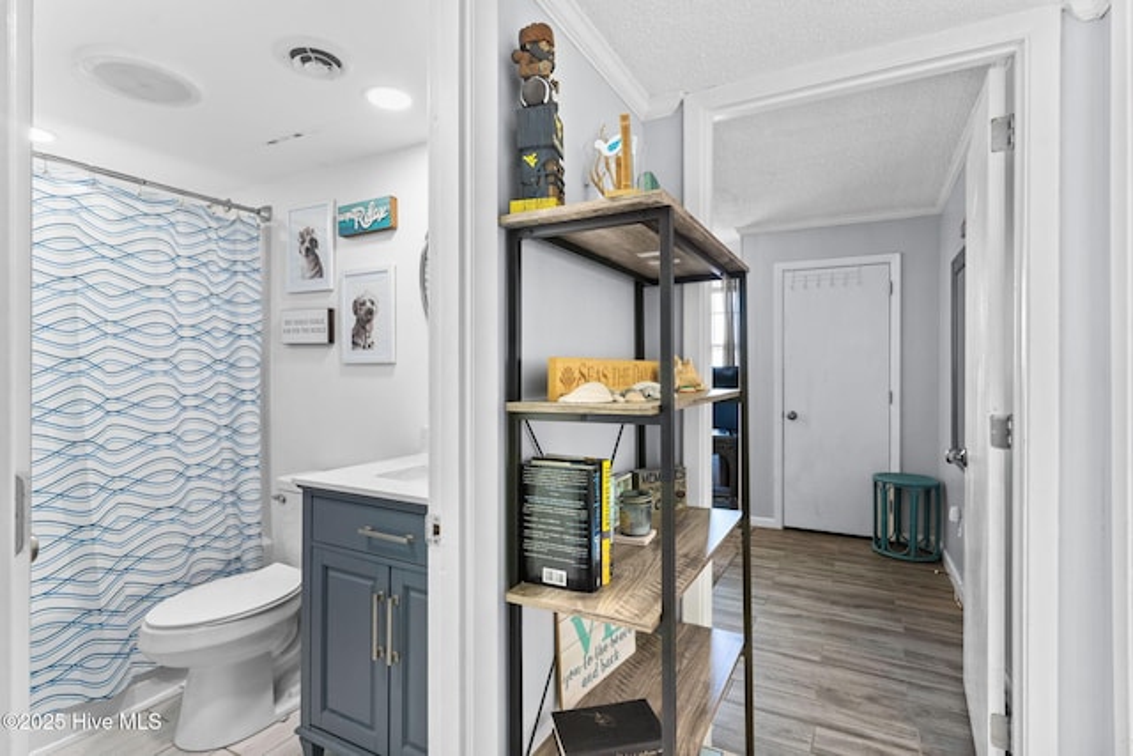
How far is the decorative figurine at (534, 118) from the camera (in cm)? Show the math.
Endpoints: (536, 22), (535, 208)
True size ≈ 39.0 cm
Size in pixels = √((536 - 535)² + (208 - 22)²) = 186 px
Focal length ≈ 560 px
Depth = focal length · true size / size in pixels = 560 · 39.0 / 186 = 117.4 cm
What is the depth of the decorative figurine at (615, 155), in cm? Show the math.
Endpoints: (622, 113), (627, 195)
True size ≈ 17.5 cm
Size in pixels = √((627 - 622)² + (195 - 113)²) = 82 px
Depth = focal length · true size / size in pixels = 560 · 17.5 / 82 = 119.5 cm
